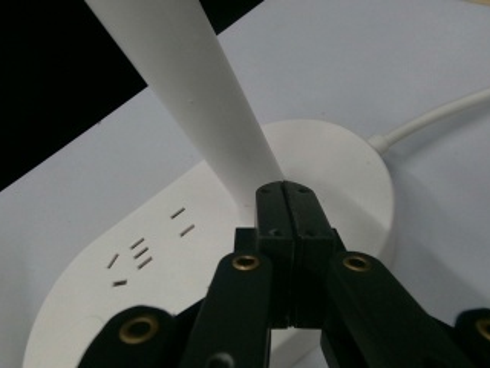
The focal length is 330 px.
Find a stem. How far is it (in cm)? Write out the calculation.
Position in the image: (192, 85)
Edge pixels: (168, 110), (229, 65)
Apparent size = sqrt((229 - 168)**2 + (110 - 65)**2) = 76 px
Real size ~ 2.1 cm
Distance from the camera = focal length * real size / apparent size = 330 * 2.1 / 76 = 9.1 cm
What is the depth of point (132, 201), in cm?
22.8
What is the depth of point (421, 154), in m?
0.170
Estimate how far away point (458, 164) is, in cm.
16.0
